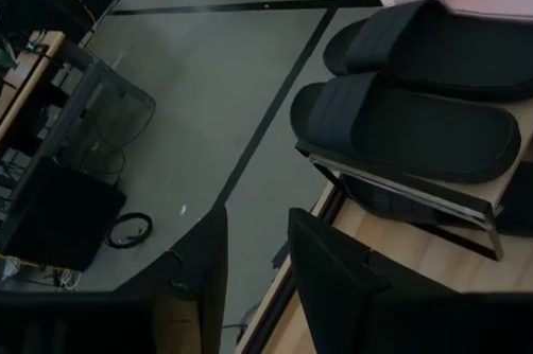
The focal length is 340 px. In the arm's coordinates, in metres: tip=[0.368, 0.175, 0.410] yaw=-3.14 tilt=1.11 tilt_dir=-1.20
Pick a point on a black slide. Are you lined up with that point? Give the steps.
Black slide: pixel (456, 56)
Where the gripper would land if lowered vertically: (416, 338)
Error right in the picture: about 0.115 m
Error up in the picture: about 0.246 m
Picture right, in the arm's axes = (cos(yaw), sin(yaw)) = (cos(-3.14), sin(-3.14)) = (-1.000, -0.002)
Picture up, in the arm's axes = (-sin(yaw), cos(yaw)) = (0.002, -1.000)
Move = error right * picture right + error up * picture up = 0.115 * (-1.000, -0.002) + 0.246 * (0.002, -1.000) = (-0.115, -0.246) m
Target = tip + move = (0.368, 0.175) + (-0.115, -0.246) = (0.253, -0.071) m
Length of the move = sqrt((-0.115)^2 + (-0.246)^2) = 0.272 m
Lined up (within 0.02 m)? 0.272 >= 0.02, so no
